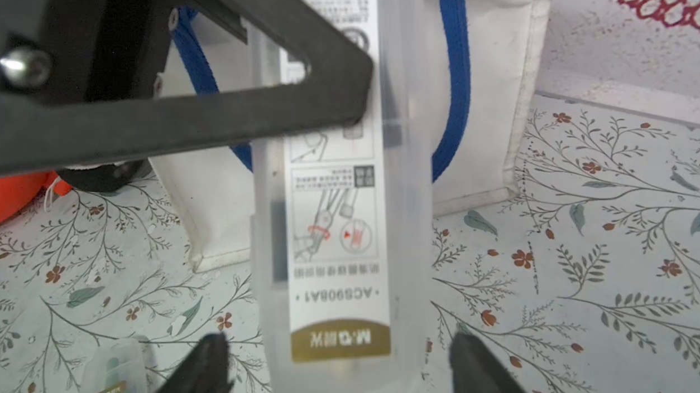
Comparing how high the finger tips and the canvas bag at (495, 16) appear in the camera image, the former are lower.
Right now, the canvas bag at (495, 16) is 0.25 m from the gripper tips.
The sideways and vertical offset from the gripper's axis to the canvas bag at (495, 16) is 0.11 m right and 0.04 m up.
